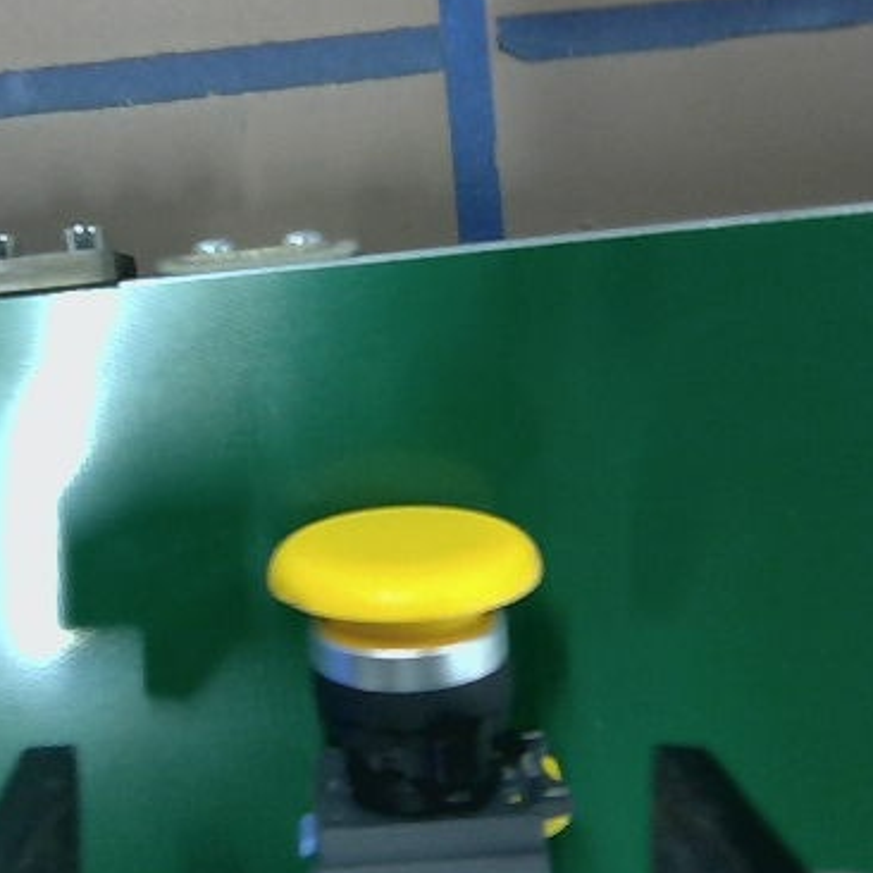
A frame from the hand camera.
[request] Okay, and how long is the yellow button?
a: 4.2 cm
b: 2.9 cm
[reply] a
[request] Along the viewing direction, how far away is the yellow button?
a: 8.7 cm
b: 16.8 cm
[reply] b
